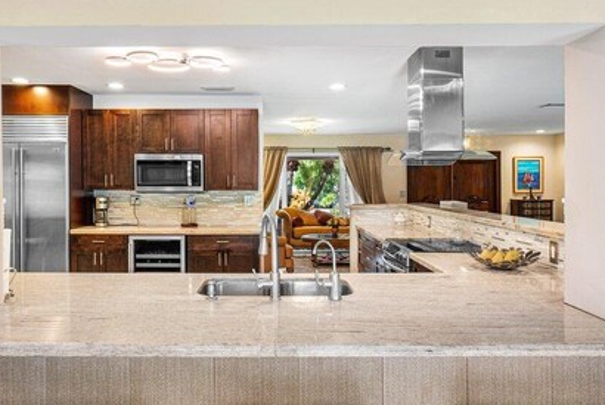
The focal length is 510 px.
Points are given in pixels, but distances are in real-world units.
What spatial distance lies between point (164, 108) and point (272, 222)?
3.59m

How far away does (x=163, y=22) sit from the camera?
1673mm

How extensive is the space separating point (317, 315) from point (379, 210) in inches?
187

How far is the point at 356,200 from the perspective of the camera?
32.1 feet

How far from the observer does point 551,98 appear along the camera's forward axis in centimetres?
563

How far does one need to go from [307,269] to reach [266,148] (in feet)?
8.69

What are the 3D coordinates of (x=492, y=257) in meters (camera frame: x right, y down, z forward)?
(1.03, 0.30, 2.77)

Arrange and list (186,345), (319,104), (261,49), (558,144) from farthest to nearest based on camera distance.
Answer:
(558,144) → (319,104) → (261,49) → (186,345)

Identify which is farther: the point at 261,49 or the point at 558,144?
the point at 558,144

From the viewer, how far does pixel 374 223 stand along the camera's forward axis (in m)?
6.22

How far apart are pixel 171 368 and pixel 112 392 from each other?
222 millimetres

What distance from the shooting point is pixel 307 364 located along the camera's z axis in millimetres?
1766

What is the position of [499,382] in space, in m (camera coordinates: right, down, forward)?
(0.68, 0.62, 1.77)

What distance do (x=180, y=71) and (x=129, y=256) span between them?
1.94 meters

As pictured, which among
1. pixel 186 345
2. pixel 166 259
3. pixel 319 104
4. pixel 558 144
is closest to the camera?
pixel 186 345

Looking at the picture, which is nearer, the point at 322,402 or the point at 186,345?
the point at 186,345

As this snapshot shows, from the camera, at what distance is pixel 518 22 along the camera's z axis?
169cm

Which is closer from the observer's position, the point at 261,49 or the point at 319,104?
the point at 261,49

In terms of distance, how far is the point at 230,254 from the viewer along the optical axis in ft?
16.7

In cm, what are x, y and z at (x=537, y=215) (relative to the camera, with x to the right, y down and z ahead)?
(441, 23, 960)

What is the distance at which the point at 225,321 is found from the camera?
65.2 inches

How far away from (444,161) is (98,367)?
3038 mm

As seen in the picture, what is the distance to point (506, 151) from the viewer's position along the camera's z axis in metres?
9.87
